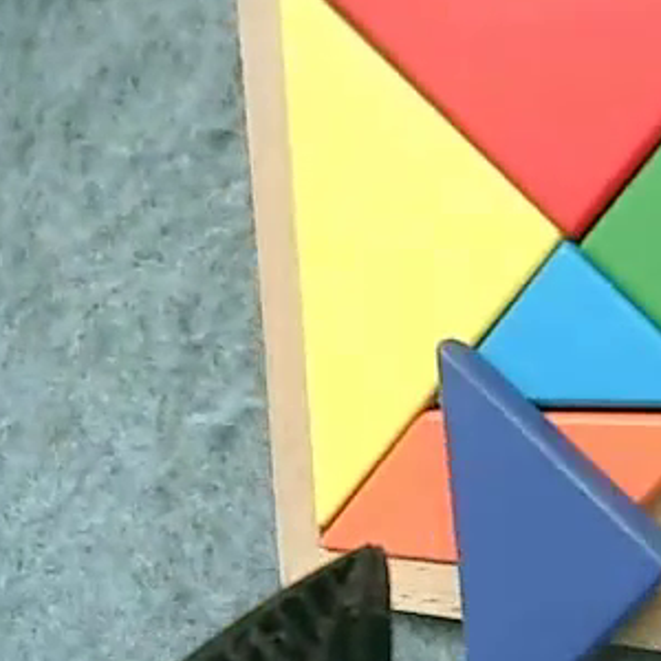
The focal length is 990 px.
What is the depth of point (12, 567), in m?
0.234
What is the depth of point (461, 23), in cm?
14.9
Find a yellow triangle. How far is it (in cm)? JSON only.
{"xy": [380, 267], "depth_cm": 16.2}
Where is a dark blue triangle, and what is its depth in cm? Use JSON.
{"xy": [534, 547], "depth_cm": 14.4}
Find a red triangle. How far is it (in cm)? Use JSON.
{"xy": [589, 16], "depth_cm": 14.0}
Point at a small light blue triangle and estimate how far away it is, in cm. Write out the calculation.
Pixel: (593, 349)
Edges: (567, 406), (648, 322)
Size in pixels = √((648 - 567)² + (406 - 322)²) = 117 px
Physical size ≈ 1.8 cm
Depth = focal length × physical size / size in pixels = 990 × 1.8 / 117 = 15.2 cm
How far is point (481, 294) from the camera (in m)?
0.153
